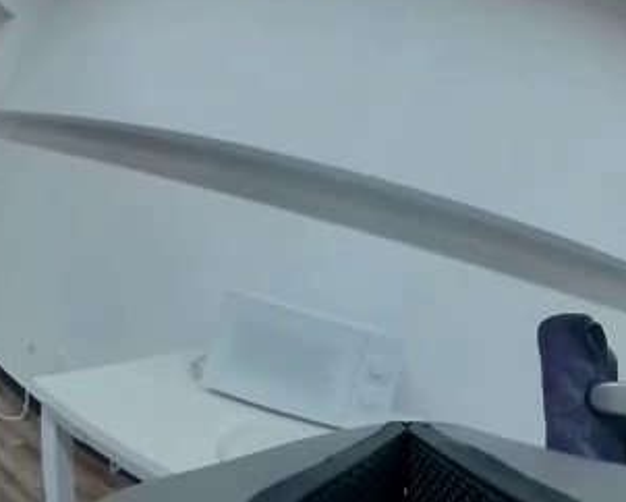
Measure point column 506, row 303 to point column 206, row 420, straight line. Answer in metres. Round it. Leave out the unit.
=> 1.04
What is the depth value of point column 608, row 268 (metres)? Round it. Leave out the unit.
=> 0.90
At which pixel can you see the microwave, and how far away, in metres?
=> column 299, row 359, 0.73 meters
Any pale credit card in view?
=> nope
